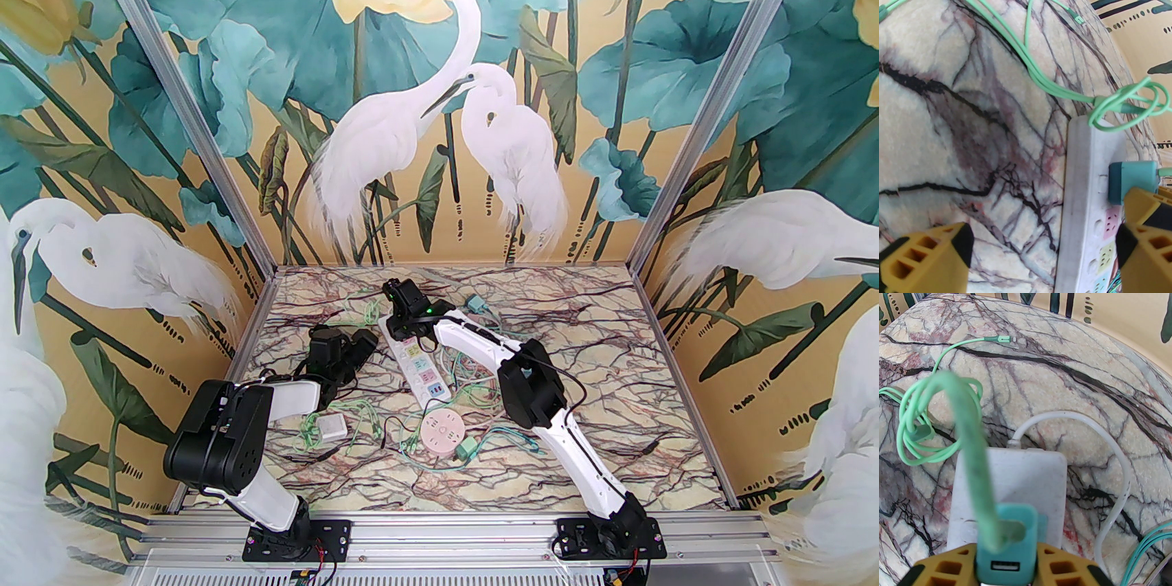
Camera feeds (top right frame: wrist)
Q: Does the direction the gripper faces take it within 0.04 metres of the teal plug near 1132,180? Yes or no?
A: No
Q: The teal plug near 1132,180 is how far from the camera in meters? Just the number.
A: 0.152
